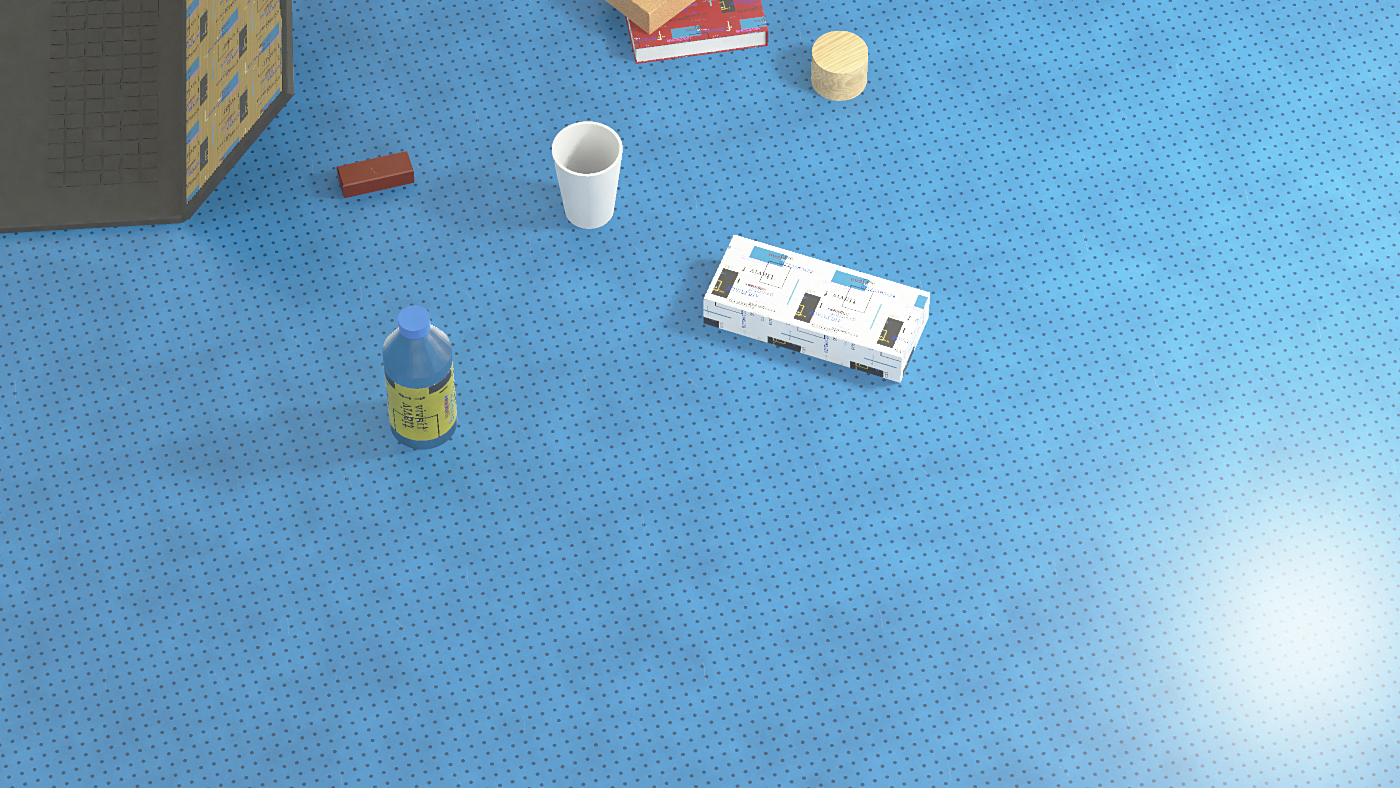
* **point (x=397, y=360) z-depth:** 3.91 metres
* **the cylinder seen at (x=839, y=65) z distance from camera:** 4.23 metres
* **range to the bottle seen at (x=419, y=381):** 3.91 metres
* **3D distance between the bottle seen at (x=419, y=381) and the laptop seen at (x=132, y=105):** 0.54 metres
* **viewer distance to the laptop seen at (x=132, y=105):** 4.24 metres
